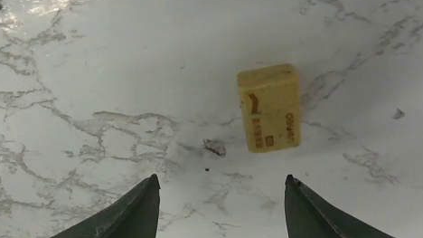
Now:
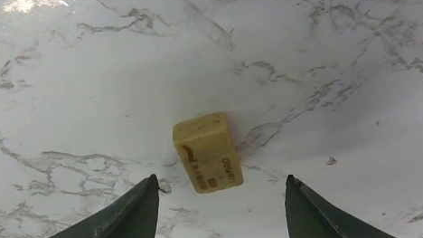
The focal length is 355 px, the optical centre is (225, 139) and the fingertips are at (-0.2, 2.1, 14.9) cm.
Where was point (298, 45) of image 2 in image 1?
out of view
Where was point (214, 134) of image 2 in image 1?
[285, 83]
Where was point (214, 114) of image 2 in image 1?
[281, 65]
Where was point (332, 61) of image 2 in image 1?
out of view
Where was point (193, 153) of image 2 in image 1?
[259, 103]
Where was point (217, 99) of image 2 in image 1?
[279, 43]
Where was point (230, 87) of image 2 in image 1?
[294, 29]
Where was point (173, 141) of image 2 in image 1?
[239, 89]
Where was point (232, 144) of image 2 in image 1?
[298, 96]
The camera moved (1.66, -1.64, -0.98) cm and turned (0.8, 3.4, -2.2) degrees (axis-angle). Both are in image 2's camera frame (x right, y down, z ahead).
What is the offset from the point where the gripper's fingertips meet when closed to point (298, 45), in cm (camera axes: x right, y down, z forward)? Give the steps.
In image 1: out of view, so can't triangulate
Depth ≈ 13.0 cm
Right of the camera = (x - centre x) · depth / focal length = (298 - 225) · 13.0 / 355 = 2.7 cm
Down from the camera = (y - centre y) · depth / focal length = (45 - 139) · 13.0 / 355 = -3.4 cm
Offset = (right, down, depth) - fingertips = (2.7, -3.4, 13.0) - (-0.2, 2.1, 14.9) = (2.9, -5.5, -1.9) cm
Between the fingers? no
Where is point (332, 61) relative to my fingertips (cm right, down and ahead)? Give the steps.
In image 1: out of view, so can't triangulate
Depth ≈ 13.5 cm
Right of the camera = (x - centre x) · depth / focal length = (332 - 225) · 13.5 / 355 = 4.1 cm
Down from the camera = (y - centre y) · depth / focal length = (61 - 139) · 13.5 / 355 = -3.0 cm
Offset = (right, down, depth) - fingertips = (4.1, -3.0, 13.5) - (-0.2, 2.1, 14.9) = (4.3, -5.1, -1.4) cm
Between the fingers? no
